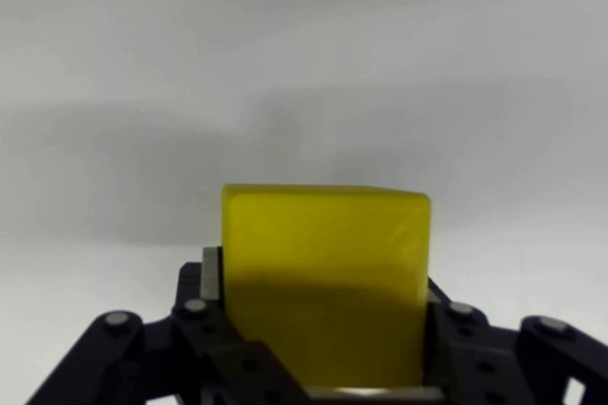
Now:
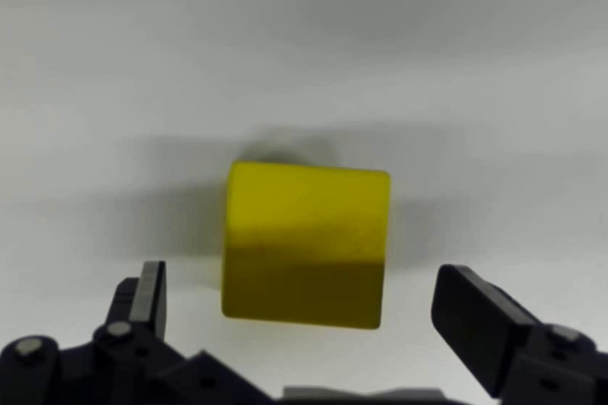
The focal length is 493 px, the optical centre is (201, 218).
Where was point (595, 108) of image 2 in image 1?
[521, 161]
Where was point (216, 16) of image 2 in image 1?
[200, 78]
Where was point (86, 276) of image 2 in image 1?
[87, 301]
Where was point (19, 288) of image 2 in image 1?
[28, 311]
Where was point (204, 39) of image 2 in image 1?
[189, 98]
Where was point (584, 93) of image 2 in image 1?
[512, 148]
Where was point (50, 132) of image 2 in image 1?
[55, 177]
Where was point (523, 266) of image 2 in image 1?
[458, 293]
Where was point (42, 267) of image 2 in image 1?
[49, 293]
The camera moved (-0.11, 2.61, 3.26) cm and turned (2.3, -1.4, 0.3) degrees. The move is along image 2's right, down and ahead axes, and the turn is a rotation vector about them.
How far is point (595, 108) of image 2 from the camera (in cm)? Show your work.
In image 1: (521, 161)
Lens distortion: small
With the camera's turn undone = (521, 161) rotated by (-2.3, 1.4, -0.3) degrees = (537, 178)
Disparity in y = 178 - 108 = 70 px
Pixels from centre = 178 - 218 = -40 px
Depth = (focal length × move down - pixels from centre × move ahead) / disparity = (493 × 2.61 - (-40) × 3.26) / 70 = (1286.73 - (-130.4)) / 70 = 1417.13 / 70 = 20.2 cm
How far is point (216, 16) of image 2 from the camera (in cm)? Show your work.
In image 1: (200, 78)
Lens distortion: small
With the camera's turn undone = (200, 78) rotated by (-2.3, 1.4, -0.3) degrees = (211, 99)
Disparity in y = 99 - 16 = 83 px
Pixels from centre = 99 - 218 = -119 px
Depth = (focal length × move down - pixels from centre × move ahead) / disparity = (493 × 2.61 - (-119) × 3.26) / 83 = (1286.73 - (-387.94)) / 83 = 1674.67 / 83 = 20.2 cm
